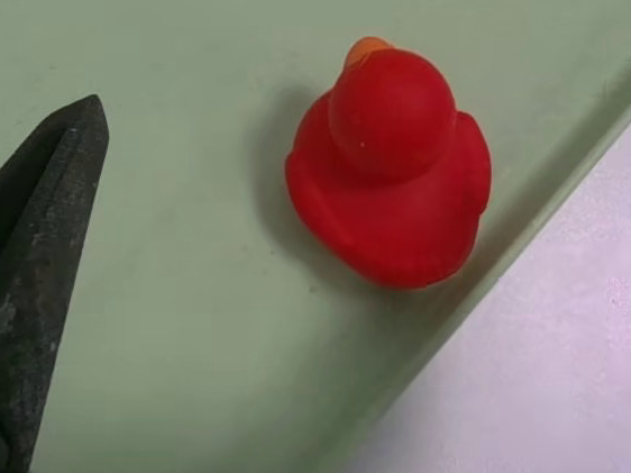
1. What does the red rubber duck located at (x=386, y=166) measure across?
4.6 centimetres.
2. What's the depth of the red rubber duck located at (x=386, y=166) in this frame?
15.0 centimetres.
